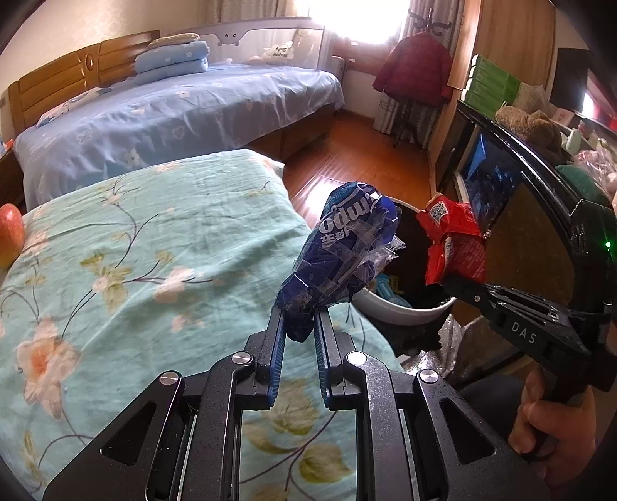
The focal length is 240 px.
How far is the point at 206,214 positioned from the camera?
243mm

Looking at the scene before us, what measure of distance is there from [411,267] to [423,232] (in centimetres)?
7.1

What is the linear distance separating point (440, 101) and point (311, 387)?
2059 millimetres

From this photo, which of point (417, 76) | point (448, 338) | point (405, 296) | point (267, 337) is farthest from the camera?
point (417, 76)

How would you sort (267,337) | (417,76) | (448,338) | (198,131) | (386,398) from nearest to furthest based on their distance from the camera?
(386,398) < (267,337) < (448,338) < (198,131) < (417,76)

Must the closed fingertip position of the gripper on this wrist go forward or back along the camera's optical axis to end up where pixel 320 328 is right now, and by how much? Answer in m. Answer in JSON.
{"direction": "back", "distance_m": 0.033}

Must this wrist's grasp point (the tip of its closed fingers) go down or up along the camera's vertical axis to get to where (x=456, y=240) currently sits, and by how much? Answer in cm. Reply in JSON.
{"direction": "up", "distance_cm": 4.4}

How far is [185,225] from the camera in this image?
230mm

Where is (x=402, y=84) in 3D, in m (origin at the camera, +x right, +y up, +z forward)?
(0.869, 1.385, 1.452)

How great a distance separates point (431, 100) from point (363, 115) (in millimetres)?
883

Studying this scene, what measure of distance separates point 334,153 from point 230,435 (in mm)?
1612

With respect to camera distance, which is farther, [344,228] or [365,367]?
[344,228]

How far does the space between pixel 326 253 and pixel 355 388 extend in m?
0.070

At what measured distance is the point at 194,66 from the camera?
1128 mm

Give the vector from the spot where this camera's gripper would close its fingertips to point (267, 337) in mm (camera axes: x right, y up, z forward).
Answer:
(-11, 2, -41)

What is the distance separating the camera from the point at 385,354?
16.9cm

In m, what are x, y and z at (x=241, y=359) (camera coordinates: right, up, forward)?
(-0.019, -0.036, 0.074)

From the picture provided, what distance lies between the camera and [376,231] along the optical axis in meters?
0.123

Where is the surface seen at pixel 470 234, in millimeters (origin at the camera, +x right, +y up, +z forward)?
(129, 14, 143)

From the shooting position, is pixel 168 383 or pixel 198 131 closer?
pixel 168 383

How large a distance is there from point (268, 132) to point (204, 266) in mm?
819

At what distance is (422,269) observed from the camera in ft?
1.163

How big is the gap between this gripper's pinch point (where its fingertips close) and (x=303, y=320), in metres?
0.017

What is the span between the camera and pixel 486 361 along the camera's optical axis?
0.334 meters

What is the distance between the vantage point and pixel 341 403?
0.208 ft

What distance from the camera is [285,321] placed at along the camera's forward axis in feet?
0.361

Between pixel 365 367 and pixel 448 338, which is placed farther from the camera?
pixel 448 338
